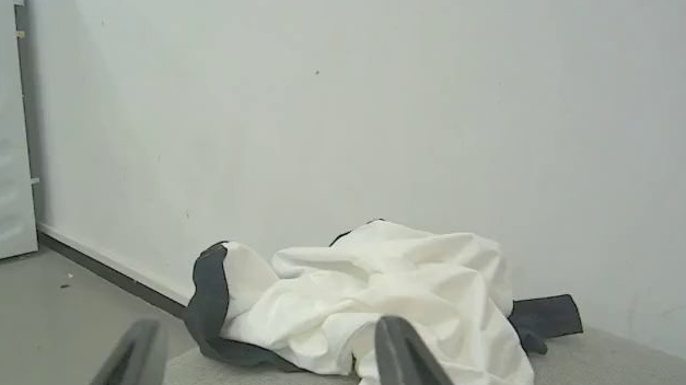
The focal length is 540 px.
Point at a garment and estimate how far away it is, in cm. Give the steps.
Position in the image: (286, 311)
Endpoints: (185, 316), (579, 322)
Size in pixels = √((579 − 185)² + (322 − 316)²) = 394 px
Real size ≈ 34.7 cm
Depth = focal length × real size ÷ size in pixels = 540 × 34.7 ÷ 394 = 47.6 cm
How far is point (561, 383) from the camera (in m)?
0.41
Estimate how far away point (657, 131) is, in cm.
58.8
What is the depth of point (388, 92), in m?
0.79
